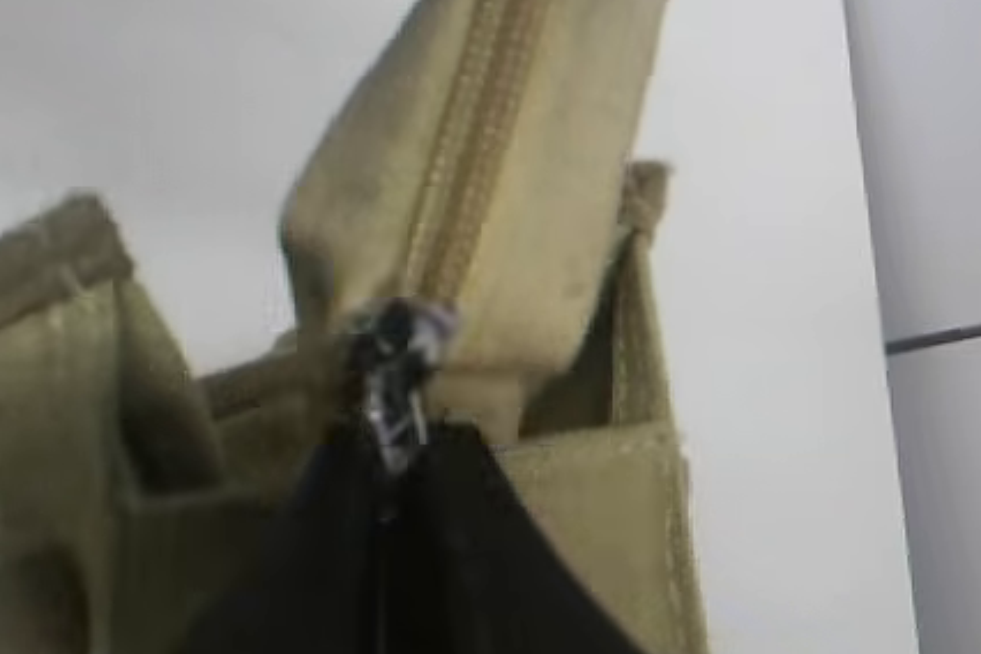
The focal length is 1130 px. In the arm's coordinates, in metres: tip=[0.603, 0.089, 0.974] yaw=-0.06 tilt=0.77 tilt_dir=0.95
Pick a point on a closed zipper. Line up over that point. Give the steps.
Closed zipper: pixel (500, 61)
Going straight down, the gripper lands at: (28, 528)
Error right in the image ~ -0.001 m
Error up in the image ~ 0.045 m
Image right, in the arm's axes = (cos(yaw), sin(yaw)) = (cos(-0.06), sin(-0.06)) = (0.998, -0.060)
Image up, in the arm's axes = (-sin(yaw), cos(yaw)) = (0.060, 0.998)
Move = error right * image right + error up * image up = -0.001 * (0.998, -0.060) + 0.045 * (0.060, 0.998) = (0.002, 0.045) m
Target = tip + move = (0.603, 0.089) + (0.002, 0.045) = (0.605, 0.134) m
Length of the move = sqrt(0.002**2 + 0.045**2) = 0.045 m
Lined up to begin with (within 0.02 m)? 0.045 >= 0.02, so no
